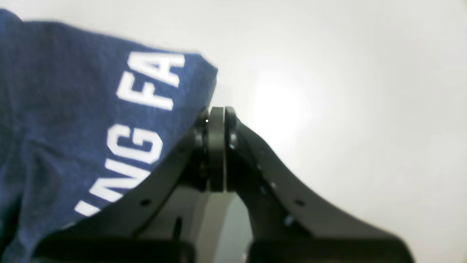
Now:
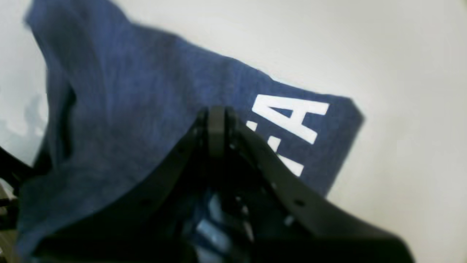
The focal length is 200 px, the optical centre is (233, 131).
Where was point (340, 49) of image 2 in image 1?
[212, 20]
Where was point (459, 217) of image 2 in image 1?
[307, 126]
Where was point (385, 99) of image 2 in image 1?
[247, 52]
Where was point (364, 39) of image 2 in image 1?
[228, 10]
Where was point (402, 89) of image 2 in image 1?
[258, 43]
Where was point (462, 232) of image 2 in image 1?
[311, 137]
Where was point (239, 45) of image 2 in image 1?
[134, 26]
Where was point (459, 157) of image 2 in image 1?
[301, 85]
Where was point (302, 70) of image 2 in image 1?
[186, 39]
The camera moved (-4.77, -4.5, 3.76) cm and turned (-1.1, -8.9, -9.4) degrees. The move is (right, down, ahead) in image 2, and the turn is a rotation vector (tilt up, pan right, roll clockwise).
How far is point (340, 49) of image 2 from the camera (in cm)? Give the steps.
In image 1: (212, 20)
Lens distortion: small
With the camera's turn undone = (212, 20) rotated by (1.1, 8.9, 9.4) degrees = (262, 15)
Parallax in x = 262 − 340 = -78 px
Pixels from centre = 262 − 233 = 29 px
Depth = (focal length × move right − pixels from centre × move ahead) / parallax = (200 × (-4.77) − 29 × 3.76) / (-78) = (-954 − 109.04) / (-78) = -1063.04 / (-78) = 13.6 cm
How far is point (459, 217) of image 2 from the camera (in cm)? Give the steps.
In image 1: (307, 126)
Lens distortion: too large to triangulate
Depth by eye ≈ 11.5 cm
